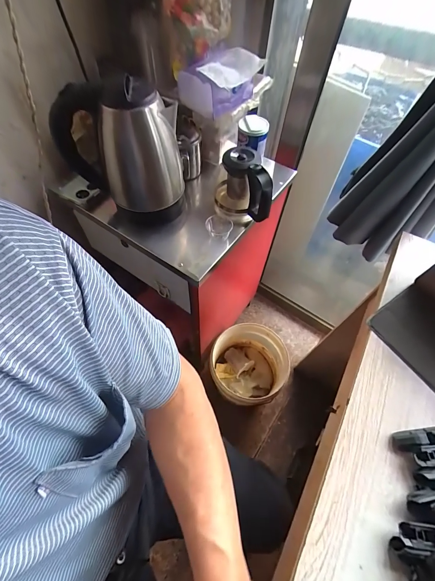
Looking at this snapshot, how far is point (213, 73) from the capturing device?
0.48m

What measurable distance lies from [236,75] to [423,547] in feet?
2.27

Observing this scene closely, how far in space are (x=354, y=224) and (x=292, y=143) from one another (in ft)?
1.33

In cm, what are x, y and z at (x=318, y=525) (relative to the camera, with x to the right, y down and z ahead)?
(11.2, 25.8, 30.3)

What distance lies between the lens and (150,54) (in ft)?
1.64

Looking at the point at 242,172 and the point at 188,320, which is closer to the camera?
the point at 242,172

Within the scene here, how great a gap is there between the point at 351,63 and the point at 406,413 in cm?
99.6

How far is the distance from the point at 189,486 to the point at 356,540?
0.632 ft

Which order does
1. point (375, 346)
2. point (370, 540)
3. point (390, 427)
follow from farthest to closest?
1. point (375, 346)
2. point (390, 427)
3. point (370, 540)

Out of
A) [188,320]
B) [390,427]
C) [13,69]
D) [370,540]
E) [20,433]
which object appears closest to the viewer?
[20,433]

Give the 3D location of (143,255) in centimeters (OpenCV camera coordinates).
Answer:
(-17.7, -8.3, 65.4)

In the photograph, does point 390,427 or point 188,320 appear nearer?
point 390,427

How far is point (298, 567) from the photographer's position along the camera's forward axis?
0.28m

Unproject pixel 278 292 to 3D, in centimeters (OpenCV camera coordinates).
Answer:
(28.2, 1.1, 127.4)

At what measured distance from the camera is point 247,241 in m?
1.00

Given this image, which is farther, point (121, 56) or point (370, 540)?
point (121, 56)

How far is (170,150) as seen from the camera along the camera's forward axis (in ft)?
1.64

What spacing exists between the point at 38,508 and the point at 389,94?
1668 mm

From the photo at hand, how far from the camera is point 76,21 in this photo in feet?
2.09

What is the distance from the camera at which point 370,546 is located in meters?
0.29

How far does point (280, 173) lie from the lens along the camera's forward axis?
690 mm

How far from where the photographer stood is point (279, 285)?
1.27 m

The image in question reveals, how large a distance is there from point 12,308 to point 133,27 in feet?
1.89
